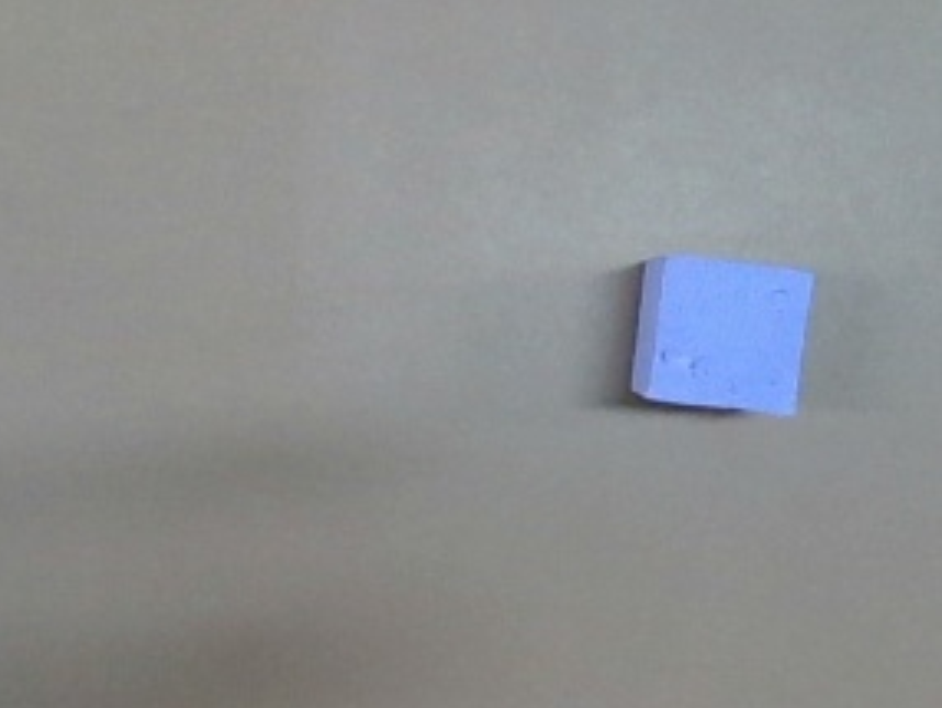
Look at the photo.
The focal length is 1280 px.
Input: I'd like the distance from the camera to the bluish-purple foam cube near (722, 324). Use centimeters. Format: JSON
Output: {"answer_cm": 51.1}
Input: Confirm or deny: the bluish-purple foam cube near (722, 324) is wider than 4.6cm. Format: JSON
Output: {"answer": true}
